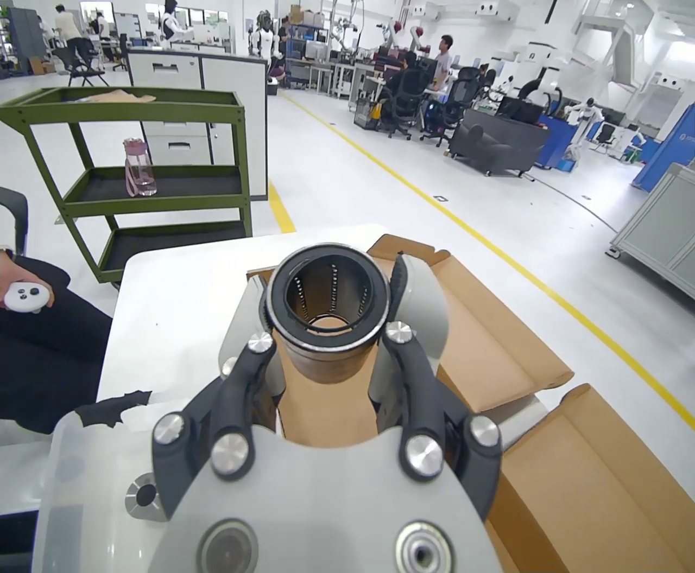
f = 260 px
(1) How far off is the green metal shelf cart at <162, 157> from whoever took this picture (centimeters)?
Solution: Roughly 159.4 cm from the viewpoint.
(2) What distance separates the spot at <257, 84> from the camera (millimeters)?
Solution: That's 1471 mm.
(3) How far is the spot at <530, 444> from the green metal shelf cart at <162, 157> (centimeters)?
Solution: About 209.3 cm apart.
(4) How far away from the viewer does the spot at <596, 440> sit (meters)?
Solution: Its depth is about 0.322 m.
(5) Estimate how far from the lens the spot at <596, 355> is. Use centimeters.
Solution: 118.3 cm, roughly.
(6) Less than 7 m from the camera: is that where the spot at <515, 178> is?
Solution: Yep
